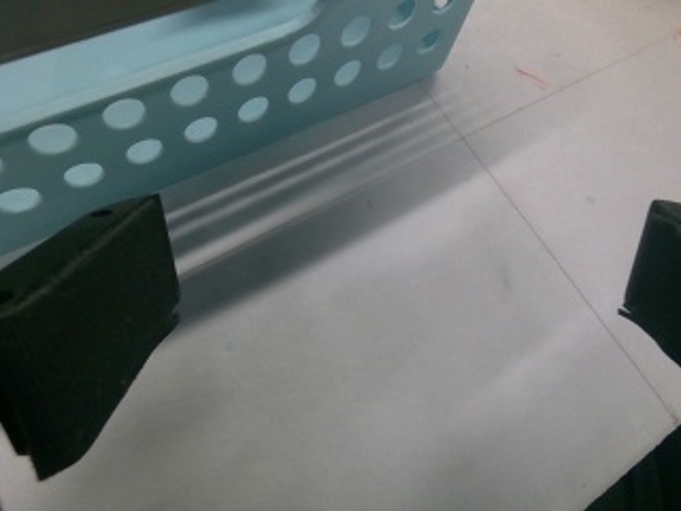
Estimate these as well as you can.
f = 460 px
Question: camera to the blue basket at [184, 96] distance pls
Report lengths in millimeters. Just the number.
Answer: 107

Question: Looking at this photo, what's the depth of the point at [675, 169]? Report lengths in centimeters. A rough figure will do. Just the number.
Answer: 16

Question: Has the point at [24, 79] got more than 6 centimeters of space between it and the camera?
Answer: yes

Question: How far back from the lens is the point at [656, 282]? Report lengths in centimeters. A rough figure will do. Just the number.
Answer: 8

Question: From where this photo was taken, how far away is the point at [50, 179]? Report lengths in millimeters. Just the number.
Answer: 109

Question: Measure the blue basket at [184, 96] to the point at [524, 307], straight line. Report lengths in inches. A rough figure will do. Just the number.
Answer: 4

